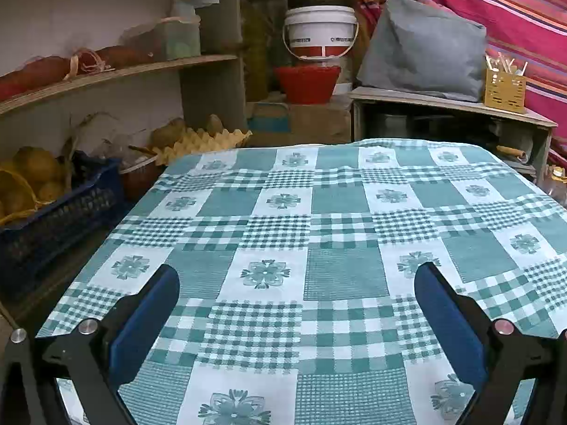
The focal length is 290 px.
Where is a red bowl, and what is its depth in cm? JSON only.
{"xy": [309, 84], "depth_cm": 89.9}
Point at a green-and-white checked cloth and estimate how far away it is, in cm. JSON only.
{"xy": [296, 363], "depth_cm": 18.3}
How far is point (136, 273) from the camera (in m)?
0.27
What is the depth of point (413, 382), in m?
0.16
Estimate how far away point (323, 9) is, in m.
0.94
